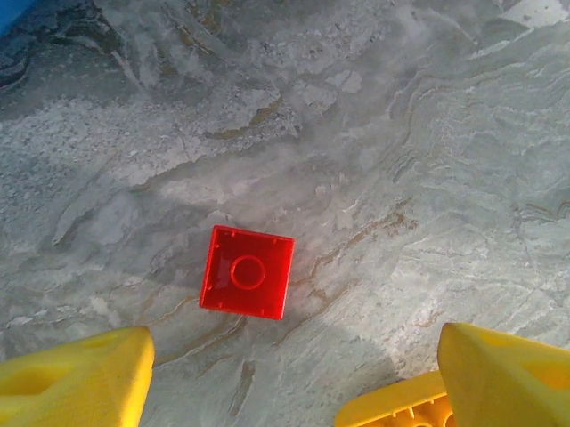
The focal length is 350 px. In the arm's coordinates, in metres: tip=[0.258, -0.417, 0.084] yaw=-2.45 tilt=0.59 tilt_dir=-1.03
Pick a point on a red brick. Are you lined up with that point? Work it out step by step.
Red brick: at (247, 270)
Where the gripper would land: (284, 320)
Error right in the image ≈ -0.014 m
Error up in the image ≈ 0.018 m
Image right, in the arm's axes = (cos(yaw), sin(yaw)) = (cos(-2.45), sin(-2.45)) = (-0.770, -0.638)
Image up, in the arm's axes = (-sin(yaw), cos(yaw)) = (0.638, -0.770)
Move = error right × image right + error up × image up = -0.014 × (-0.770, -0.638) + 0.018 × (0.638, -0.770) = (0.022, -0.005) m
New position = tip + move = (0.258, -0.417) + (0.022, -0.005) = (0.280, -0.422) m
Distance to move = √(0.022² + (-0.005)²) = 0.023 m
Lined up (within 0.02 m)? 0.023 ≥ 0.02, so no
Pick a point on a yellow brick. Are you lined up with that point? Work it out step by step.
Yellow brick: at (392, 411)
Where the gripper would land: (284, 320)
Error right in the image ≈ 0.042 m
Error up in the image ≈ -0.036 m
Image right, in the arm's axes = (cos(yaw), sin(yaw)) = (cos(-2.45), sin(-2.45)) = (-0.770, -0.638)
Image up, in the arm's axes = (-sin(yaw), cos(yaw)) = (0.638, -0.770)
Move = error right × image right + error up × image up = 0.042 × (-0.770, -0.638) + (-0.036) × (0.638, -0.770) = (-0.055, 0.001) m
New position = tip + move = (0.258, -0.417) + (-0.055, 0.001) = (0.203, -0.416) m
Distance to move = √((-0.055)² + 0.001²) = 0.055 m
Lined up (within 0.02 m)? 0.055 ≥ 0.02, so no
